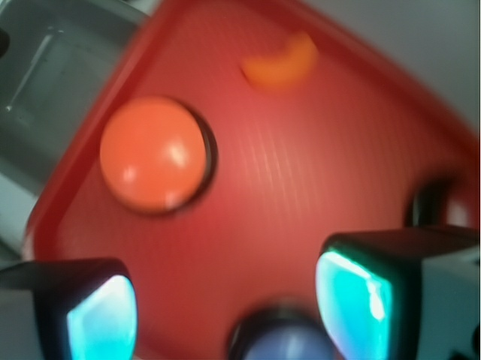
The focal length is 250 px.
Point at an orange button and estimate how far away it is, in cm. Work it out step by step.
Pixel: (152, 146)
Edges: (100, 154), (206, 154)
Size in the image = 206 - 100 = 106 px
Real size ≈ 7.1 cm
Distance from the camera = focal length · real size / size in the image = 250 · 7.1 / 106 = 16.7 cm
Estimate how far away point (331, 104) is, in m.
0.200
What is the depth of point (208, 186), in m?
0.194
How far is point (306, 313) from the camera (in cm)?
18.0
